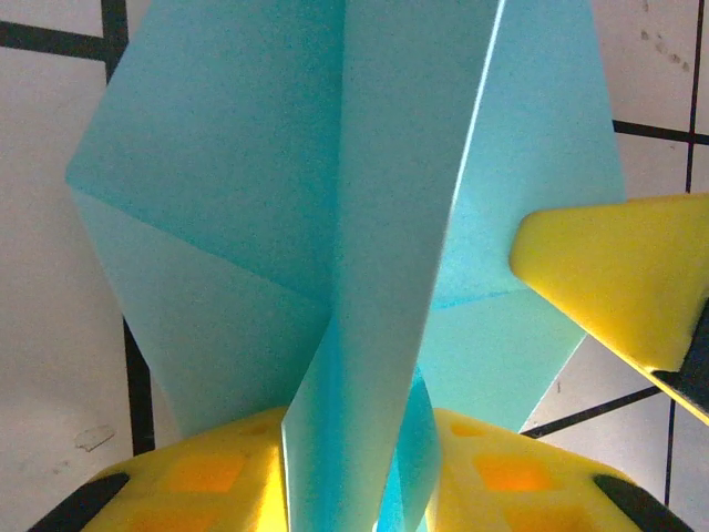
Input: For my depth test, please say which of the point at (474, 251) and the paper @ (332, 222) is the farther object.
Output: the point at (474, 251)
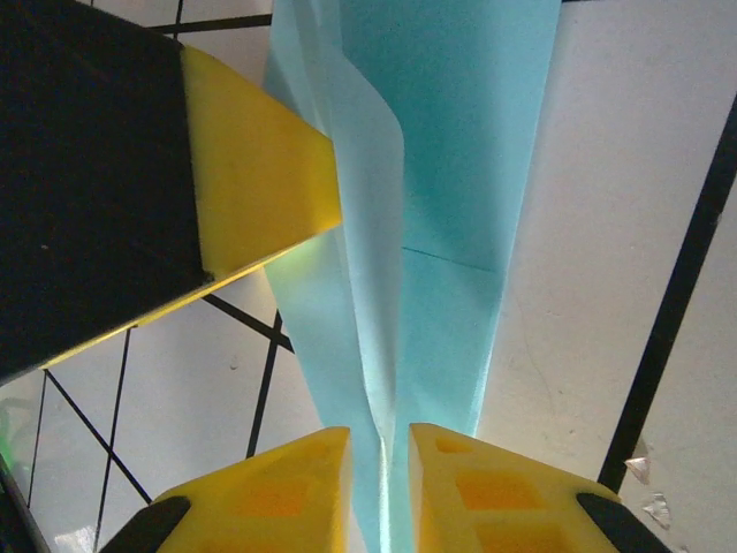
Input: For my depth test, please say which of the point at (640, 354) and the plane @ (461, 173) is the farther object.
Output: the plane @ (461, 173)
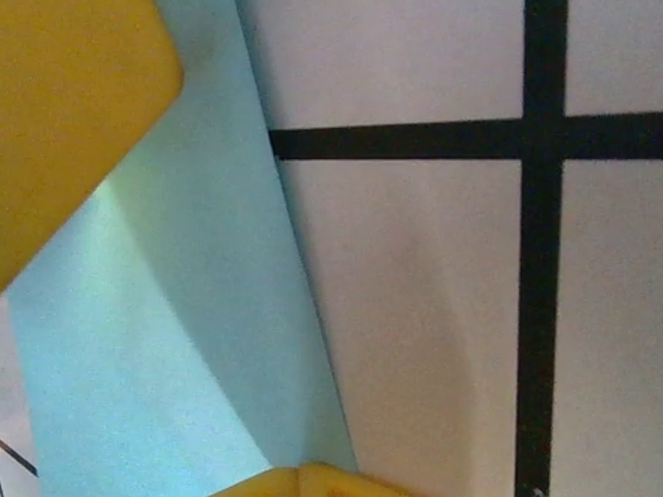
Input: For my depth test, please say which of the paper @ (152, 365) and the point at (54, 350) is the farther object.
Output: the point at (54, 350)
